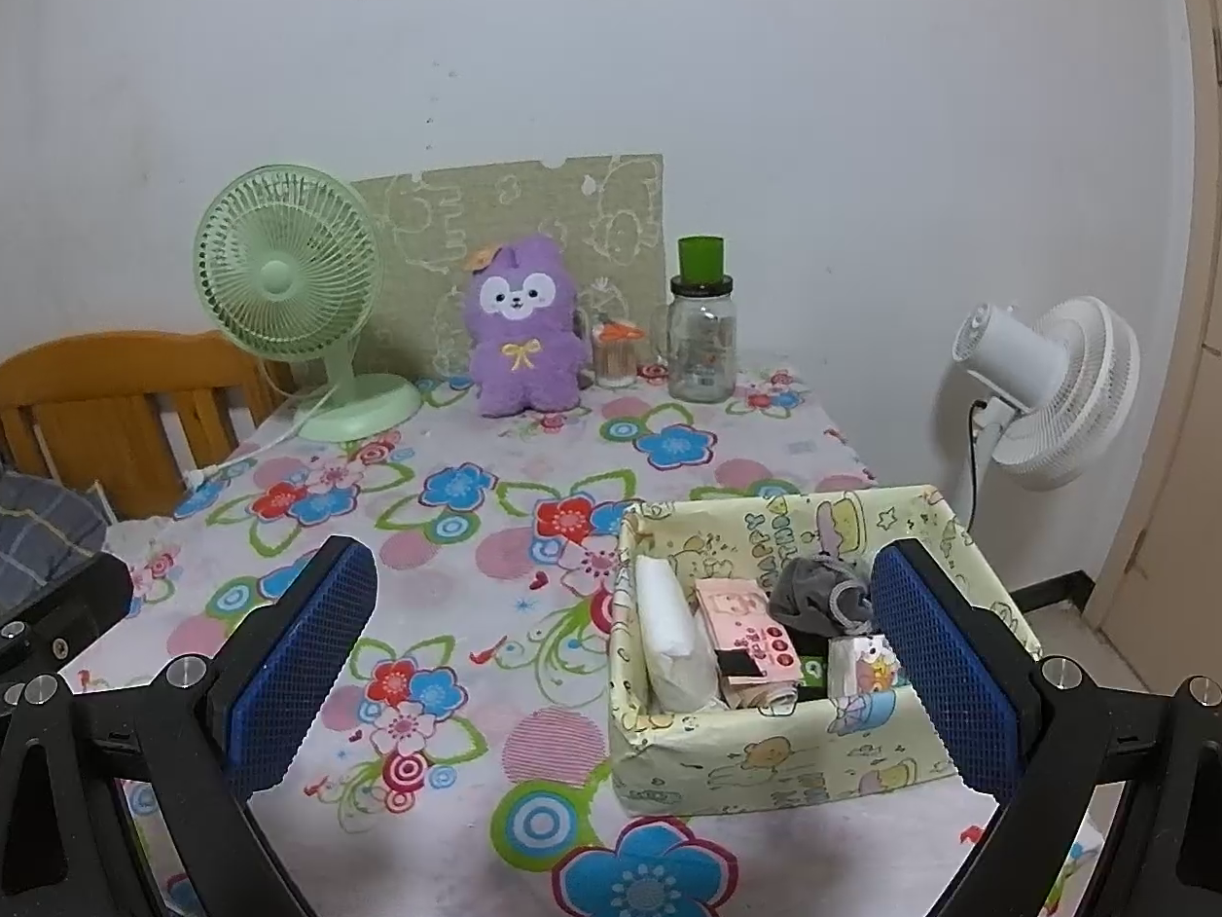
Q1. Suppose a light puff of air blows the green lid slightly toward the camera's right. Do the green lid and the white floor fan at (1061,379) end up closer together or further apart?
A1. Closer together.

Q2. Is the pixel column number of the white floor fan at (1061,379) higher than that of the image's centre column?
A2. Yes.

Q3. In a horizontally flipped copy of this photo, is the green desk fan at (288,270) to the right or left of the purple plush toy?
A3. Right.

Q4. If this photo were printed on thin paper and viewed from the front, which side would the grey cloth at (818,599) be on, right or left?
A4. Right.

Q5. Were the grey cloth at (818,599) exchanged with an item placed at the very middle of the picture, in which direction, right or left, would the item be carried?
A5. Right.

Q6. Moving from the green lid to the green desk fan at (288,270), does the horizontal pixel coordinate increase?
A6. No.

